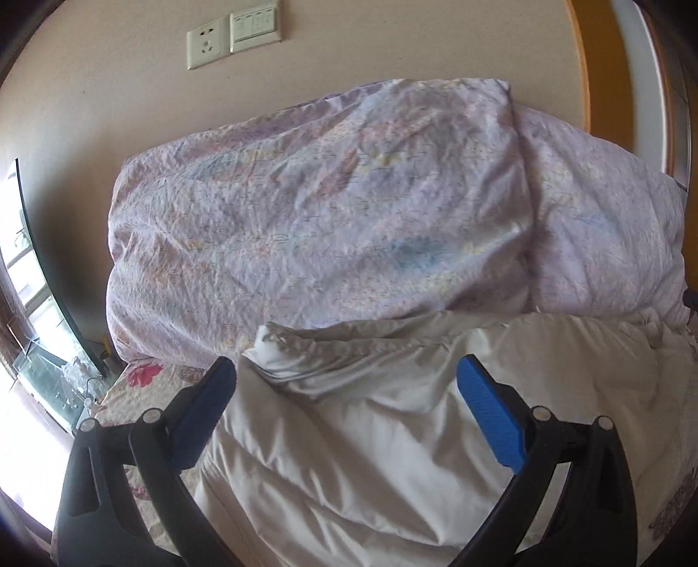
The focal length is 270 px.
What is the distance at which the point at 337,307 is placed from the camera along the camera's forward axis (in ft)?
0.889

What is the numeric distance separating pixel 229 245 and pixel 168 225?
9.8 cm

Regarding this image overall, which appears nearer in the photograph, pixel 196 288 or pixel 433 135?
pixel 433 135

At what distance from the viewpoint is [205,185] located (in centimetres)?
26.6

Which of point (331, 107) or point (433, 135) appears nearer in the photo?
point (433, 135)

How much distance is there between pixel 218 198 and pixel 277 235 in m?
0.084

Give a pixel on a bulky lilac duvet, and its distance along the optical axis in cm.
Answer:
[314,217], 26.9 cm

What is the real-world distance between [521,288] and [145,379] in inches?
20.73

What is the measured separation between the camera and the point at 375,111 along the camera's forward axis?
24.8 cm

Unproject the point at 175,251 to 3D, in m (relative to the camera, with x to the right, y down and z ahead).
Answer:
(-0.224, -0.044, 0.296)

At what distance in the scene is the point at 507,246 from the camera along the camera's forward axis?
0.245 meters

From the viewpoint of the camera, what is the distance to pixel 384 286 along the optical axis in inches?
10.45

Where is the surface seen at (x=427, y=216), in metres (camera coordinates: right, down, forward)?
(0.077, -0.066, 0.245)

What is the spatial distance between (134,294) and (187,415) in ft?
1.106

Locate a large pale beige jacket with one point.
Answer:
[371,436]

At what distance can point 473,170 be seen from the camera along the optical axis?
0.235m

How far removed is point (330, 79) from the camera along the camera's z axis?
0.301m

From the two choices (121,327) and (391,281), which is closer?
(391,281)

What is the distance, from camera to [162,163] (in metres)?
0.303
